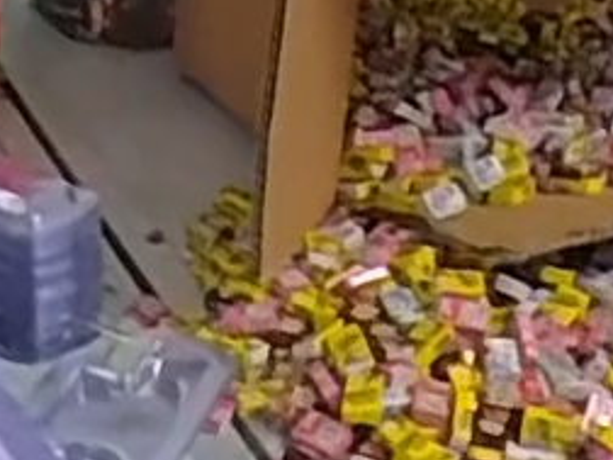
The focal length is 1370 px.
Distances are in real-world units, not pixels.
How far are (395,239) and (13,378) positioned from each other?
0.712 feet

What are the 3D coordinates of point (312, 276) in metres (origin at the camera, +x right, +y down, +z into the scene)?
(0.003, 0.024, 0.703)

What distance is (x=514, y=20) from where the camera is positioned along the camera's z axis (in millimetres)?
1153

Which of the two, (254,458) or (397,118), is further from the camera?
(397,118)

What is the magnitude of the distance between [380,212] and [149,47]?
0.354 meters

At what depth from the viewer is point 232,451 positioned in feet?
2.044

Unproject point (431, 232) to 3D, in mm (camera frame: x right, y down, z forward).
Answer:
(66, 1, 736)

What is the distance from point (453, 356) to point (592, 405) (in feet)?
0.223

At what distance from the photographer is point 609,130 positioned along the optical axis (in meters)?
0.859

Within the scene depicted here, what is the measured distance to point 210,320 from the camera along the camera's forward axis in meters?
0.696

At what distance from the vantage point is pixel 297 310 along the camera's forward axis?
0.683m

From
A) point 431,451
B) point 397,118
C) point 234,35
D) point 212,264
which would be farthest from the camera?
point 234,35

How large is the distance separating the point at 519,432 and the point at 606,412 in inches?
1.71

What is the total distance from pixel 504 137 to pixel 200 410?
11.19 inches

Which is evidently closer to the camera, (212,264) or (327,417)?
(327,417)

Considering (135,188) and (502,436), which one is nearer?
(502,436)

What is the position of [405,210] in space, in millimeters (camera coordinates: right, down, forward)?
(55, -11, 768)

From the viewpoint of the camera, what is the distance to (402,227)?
0.763 metres

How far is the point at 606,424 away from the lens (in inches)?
24.95

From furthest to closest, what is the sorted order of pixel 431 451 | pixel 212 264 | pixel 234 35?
pixel 234 35 > pixel 212 264 > pixel 431 451

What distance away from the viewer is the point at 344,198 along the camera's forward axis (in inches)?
31.52

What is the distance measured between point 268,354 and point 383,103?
8.88 inches

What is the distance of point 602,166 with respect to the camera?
816mm
